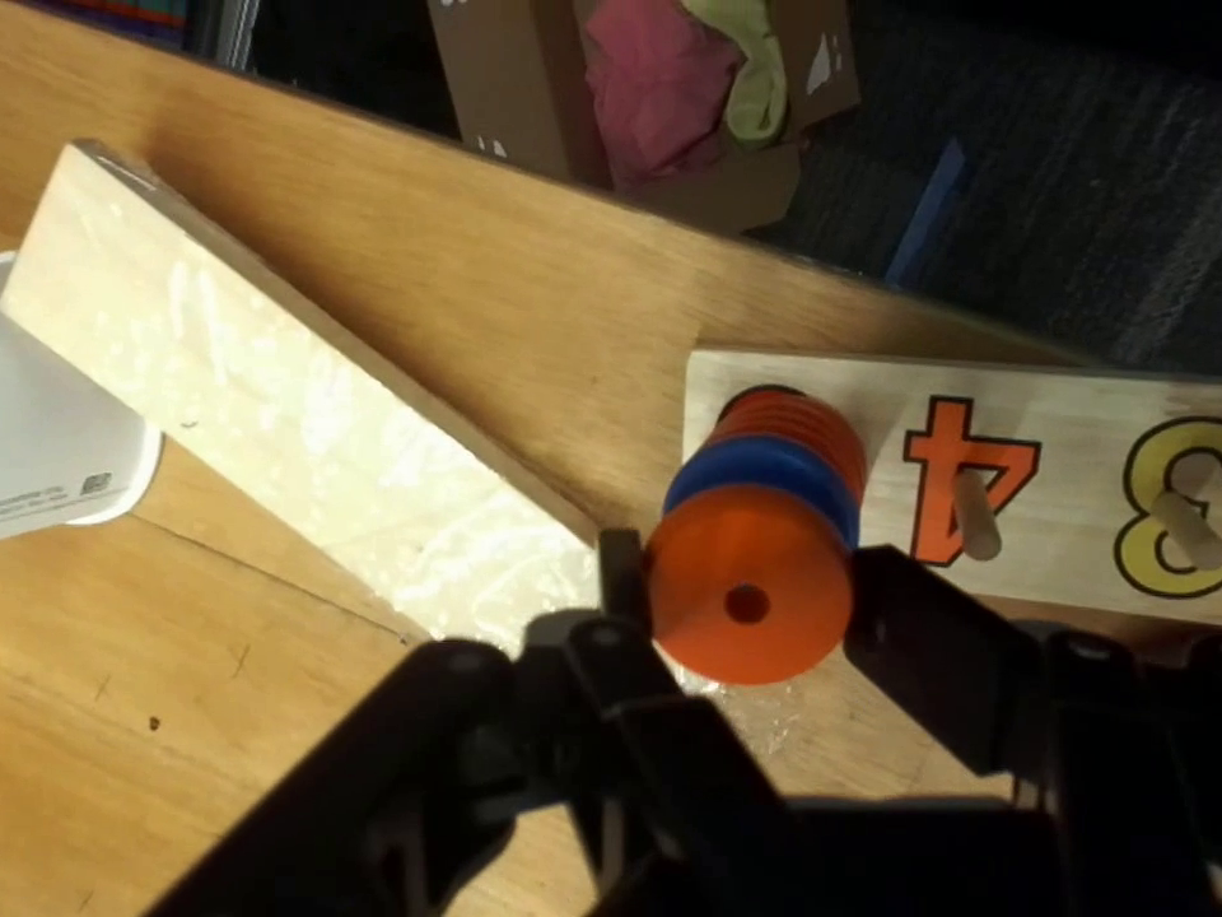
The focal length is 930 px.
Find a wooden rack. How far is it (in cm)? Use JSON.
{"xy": [1077, 510], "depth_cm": 20.9}
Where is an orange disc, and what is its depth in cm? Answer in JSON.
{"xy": [752, 554], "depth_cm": 15.5}
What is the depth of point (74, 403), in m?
0.264
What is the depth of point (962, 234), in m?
0.988
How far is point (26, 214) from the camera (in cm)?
28.6
